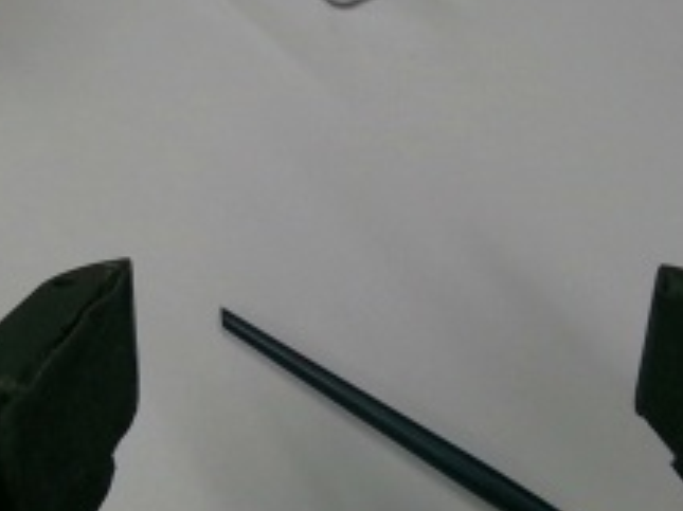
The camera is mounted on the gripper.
How far is the point at (100, 366) from where the picture was taken, in mm?
82 mm.
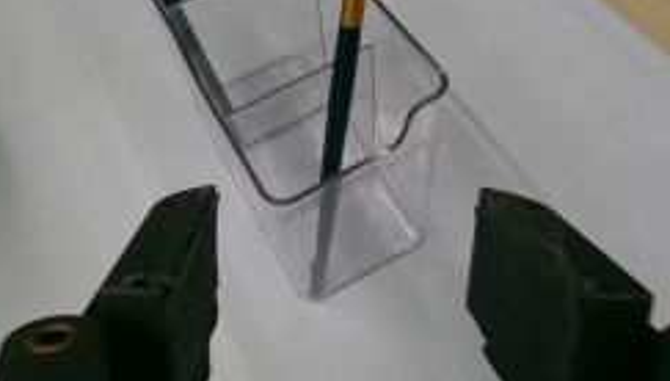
How far is the point at (169, 109) from where the picture was taken, in mm?
302 mm.
